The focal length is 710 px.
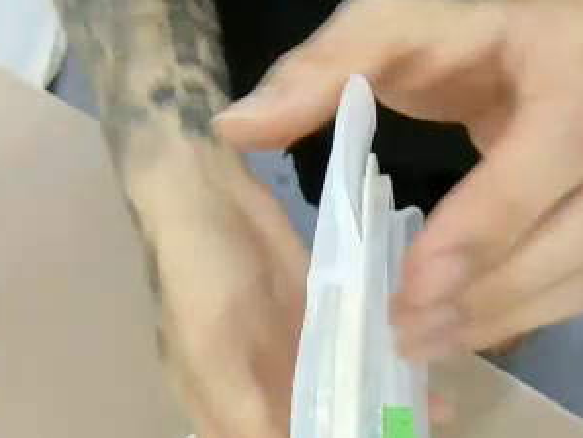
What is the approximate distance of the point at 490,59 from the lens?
0.640ft

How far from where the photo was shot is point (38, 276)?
0.641 meters

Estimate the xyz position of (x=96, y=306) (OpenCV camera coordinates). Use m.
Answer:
(-0.174, 0.074, 0.614)

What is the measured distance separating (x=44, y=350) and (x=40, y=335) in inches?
0.61

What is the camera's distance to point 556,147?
0.165 metres

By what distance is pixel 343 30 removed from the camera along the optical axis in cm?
18.9

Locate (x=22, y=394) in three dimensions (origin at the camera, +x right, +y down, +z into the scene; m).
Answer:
(-0.248, 0.152, 0.604)

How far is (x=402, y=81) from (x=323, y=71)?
0.026 meters

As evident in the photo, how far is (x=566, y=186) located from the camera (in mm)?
169

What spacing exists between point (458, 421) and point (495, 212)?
14.97 inches

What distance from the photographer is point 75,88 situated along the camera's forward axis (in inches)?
70.87

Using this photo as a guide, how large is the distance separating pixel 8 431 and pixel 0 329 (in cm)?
9.6

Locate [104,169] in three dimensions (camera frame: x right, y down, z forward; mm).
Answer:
(-178, -50, 662)

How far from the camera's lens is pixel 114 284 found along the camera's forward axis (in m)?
0.616

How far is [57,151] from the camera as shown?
686 millimetres

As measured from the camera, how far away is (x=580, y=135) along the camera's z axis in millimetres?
166
